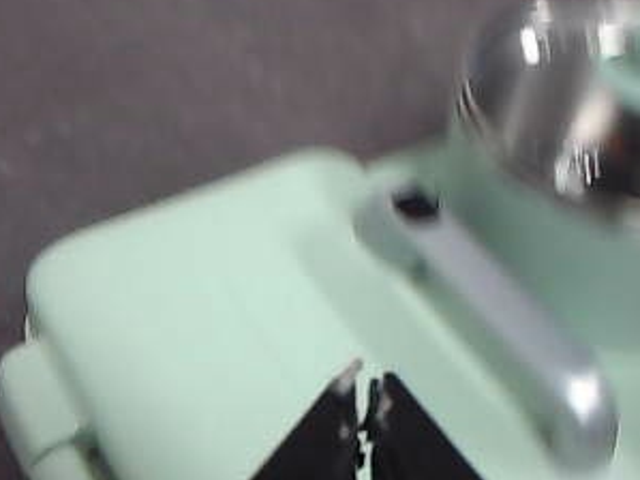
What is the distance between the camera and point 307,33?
0.685m

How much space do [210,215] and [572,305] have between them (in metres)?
0.164

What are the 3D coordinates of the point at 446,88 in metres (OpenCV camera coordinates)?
(0.086, -0.103, 0.655)

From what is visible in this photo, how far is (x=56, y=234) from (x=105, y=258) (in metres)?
0.134

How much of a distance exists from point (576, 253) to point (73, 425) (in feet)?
0.679

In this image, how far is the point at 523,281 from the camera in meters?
0.424

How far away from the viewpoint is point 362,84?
652mm

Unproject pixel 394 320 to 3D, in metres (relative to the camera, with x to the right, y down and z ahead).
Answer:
(0.030, 0.032, 0.394)

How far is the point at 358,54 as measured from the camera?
674 millimetres

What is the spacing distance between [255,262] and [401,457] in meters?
0.321

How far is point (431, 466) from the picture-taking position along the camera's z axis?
98 mm

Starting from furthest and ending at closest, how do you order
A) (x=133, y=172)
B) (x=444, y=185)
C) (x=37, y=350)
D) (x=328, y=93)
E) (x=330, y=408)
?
(x=328, y=93), (x=133, y=172), (x=444, y=185), (x=37, y=350), (x=330, y=408)

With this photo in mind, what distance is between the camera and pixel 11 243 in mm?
535

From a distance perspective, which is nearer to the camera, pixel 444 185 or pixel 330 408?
pixel 330 408

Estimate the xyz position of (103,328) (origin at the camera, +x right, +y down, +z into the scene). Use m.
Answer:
(-0.085, 0.035, 0.393)

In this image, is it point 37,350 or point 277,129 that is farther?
point 277,129

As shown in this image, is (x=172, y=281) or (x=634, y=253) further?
(x=172, y=281)

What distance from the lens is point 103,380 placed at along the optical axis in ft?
1.242

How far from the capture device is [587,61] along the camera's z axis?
475 millimetres

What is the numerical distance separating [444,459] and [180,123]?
0.530 meters

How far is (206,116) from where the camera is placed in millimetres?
617

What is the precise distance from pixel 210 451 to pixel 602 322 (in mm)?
178

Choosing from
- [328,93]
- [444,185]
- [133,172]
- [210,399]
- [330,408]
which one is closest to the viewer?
[330,408]
